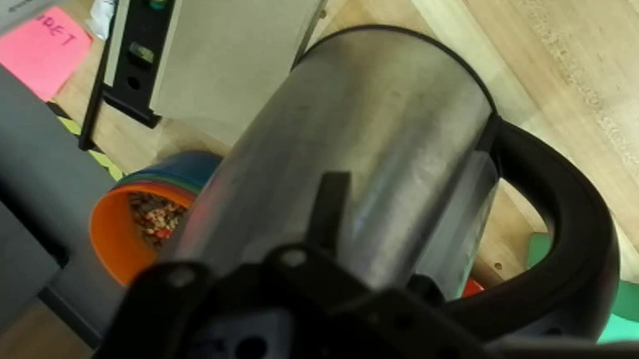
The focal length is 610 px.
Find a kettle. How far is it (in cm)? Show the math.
Position in the image: (379, 115)
Endpoints: (243, 135), (613, 226)
Size in pixels = sqrt((613 - 243)^2 + (226 - 135)^2) = 381 px
Actual size: about 18.8 cm
Depth = focal length * actual size / size in pixels = 610 * 18.8 / 381 = 30.1 cm
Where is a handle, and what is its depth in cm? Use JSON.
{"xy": [554, 301], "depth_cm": 23.3}
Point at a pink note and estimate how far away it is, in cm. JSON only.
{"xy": [41, 50], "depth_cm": 47.3}
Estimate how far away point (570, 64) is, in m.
0.37
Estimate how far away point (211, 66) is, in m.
0.42
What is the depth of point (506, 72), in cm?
38.0
